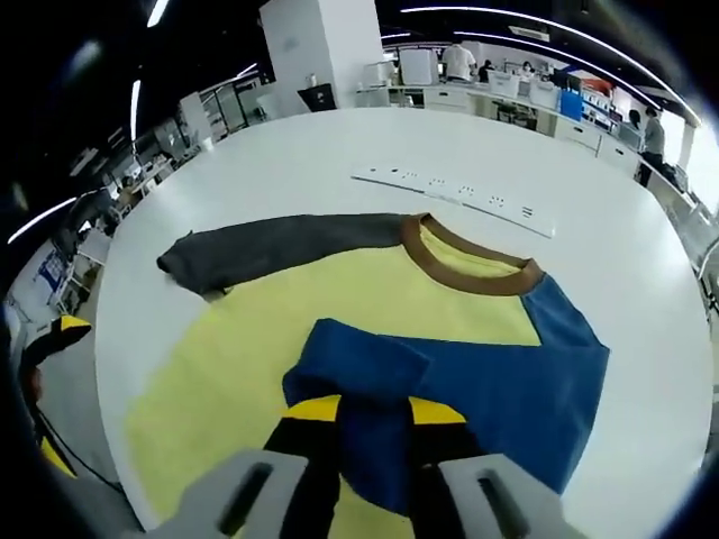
what is distance of pixel <362, 322> to the camera
(A) 0.369 m
(B) 0.177 m
(C) 0.770 m
B

Which one is more in the foreground, pixel <548, 357> or pixel <480, 161>?
(A) pixel <548, 357>
(B) pixel <480, 161>
A

what's the real distance pixel <480, 161> to pixel <298, 420>
(A) 0.438 m
(B) 0.732 m
A

I'd like to know the distance between pixel <548, 357> and pixel <362, 322>.
(A) 0.278 m
(B) 0.146 m
(C) 0.529 m
(D) 1.007 m
B

Of pixel <298, 420> and pixel <247, 262>, is the latter farther from the camera?
(A) No
(B) Yes
B

How far does the camera sit from pixel <221, 394>?
(A) 0.152 m
(B) 0.077 m
A

